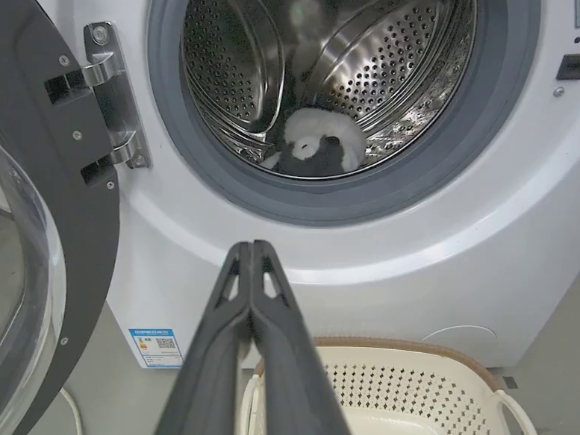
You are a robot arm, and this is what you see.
### Which one is farther, camera-wise: the spot at pixel (x=142, y=56) or the spot at pixel (x=307, y=139)? Reply in plain English.
The more distant is the spot at pixel (x=307, y=139).

### Would the spot at pixel (x=535, y=395) be farther from the viewpoint than the spot at pixel (x=48, y=83)? Reply YES or NO.
YES.

### Let me know the depth of the spot at pixel (x=415, y=197). Reply in plain English.
It's 41.5 cm away.

### Quick check: how far is the spot at pixel (x=48, y=83) from the spot at pixel (x=142, y=56)? Reply in plain English.
My estimate is 8.8 cm.

### Depth estimate for the spot at pixel (x=510, y=5), please. Reply in plain English.
Around 30.4 cm.

### Tell me how far into the scene the spot at pixel (x=89, y=24) sits, measured from the camera. Reply in plain English.
Maybe 29.5 cm.

### How far apart, point to point, are the spot at pixel (x=89, y=24) and the spot at pixel (x=535, y=395)? Reply in plain English.
Estimated: 77.0 cm.

### what is distance between the spot at pixel (x=510, y=5) and the spot at pixel (x=415, y=197)
Reply in plain English.
About 18.9 cm apart.

